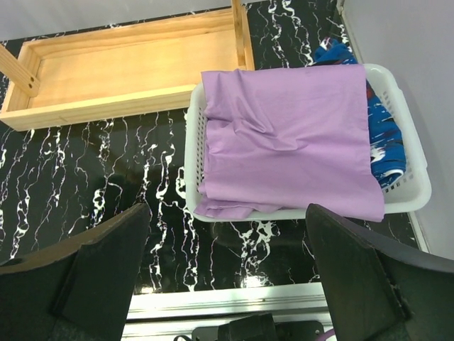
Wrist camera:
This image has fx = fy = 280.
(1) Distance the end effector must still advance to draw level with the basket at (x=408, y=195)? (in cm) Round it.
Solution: 15 cm
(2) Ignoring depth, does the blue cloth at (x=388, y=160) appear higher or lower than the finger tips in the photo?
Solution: higher
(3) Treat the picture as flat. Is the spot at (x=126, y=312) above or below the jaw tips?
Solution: below
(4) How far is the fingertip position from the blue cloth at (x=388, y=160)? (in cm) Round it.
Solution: 35 cm
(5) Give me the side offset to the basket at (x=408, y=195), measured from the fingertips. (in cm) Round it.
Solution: 26 cm to the right
